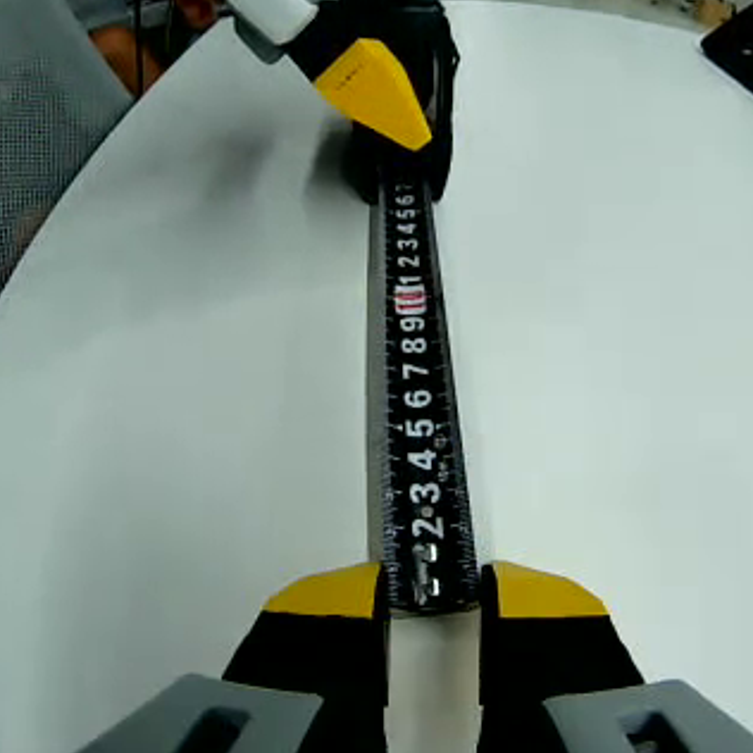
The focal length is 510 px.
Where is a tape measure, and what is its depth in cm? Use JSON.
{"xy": [427, 556], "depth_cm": 11.3}
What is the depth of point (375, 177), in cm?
22.6
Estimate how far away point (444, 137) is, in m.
0.212
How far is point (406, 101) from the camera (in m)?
0.187
